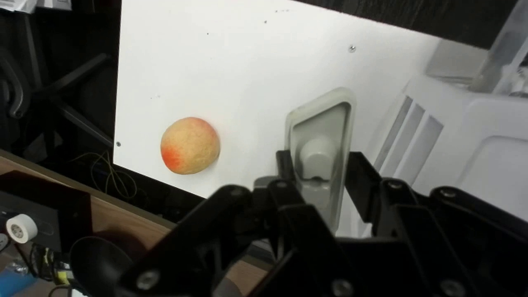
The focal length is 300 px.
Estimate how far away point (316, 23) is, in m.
0.347
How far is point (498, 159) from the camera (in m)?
0.191
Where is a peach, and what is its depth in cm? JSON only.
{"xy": [189, 138], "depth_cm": 36.7}
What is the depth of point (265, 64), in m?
0.376
